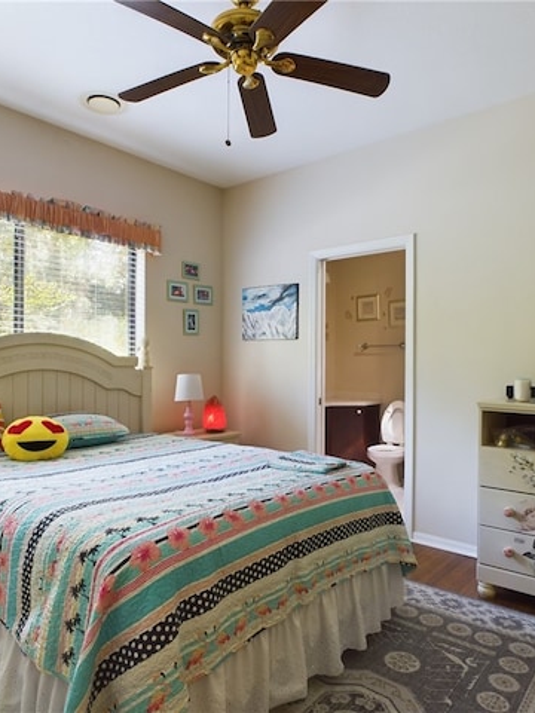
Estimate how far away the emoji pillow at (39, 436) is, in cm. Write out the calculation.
Endpoints: (1, 438), (69, 438)
True size ≈ 33.2 cm
Size in the image = 69 − 1 = 68 px
Focal length ≈ 500 px
Depth = focal length × true size / size in the image = 500 × 33.2 / 68 = 244.1 cm
